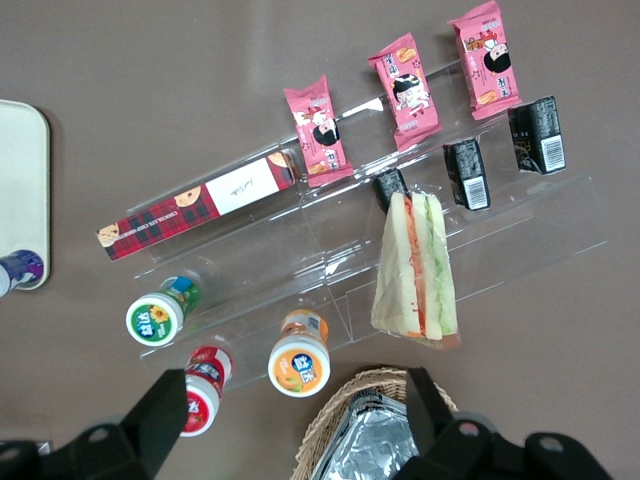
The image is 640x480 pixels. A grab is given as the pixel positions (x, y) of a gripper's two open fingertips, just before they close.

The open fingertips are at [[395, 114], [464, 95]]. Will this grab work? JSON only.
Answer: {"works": false, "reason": "finger_hits_object"}

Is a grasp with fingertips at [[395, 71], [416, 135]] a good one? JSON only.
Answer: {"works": false, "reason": "too_narrow"}

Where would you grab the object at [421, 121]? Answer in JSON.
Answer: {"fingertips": [[377, 106], [429, 85]]}

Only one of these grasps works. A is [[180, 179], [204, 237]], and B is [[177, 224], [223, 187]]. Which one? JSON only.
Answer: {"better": "A", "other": "too_narrow"}

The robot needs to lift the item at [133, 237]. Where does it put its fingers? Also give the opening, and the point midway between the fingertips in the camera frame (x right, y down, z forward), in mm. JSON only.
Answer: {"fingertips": [[191, 181], [213, 228]], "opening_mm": 61, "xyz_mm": [-146, -43, 462]}

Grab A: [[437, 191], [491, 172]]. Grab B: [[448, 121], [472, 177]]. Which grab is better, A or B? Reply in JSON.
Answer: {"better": "A", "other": "finger_hits_object"}

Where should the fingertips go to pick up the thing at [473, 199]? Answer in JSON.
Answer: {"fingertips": [[437, 191], [490, 166]]}

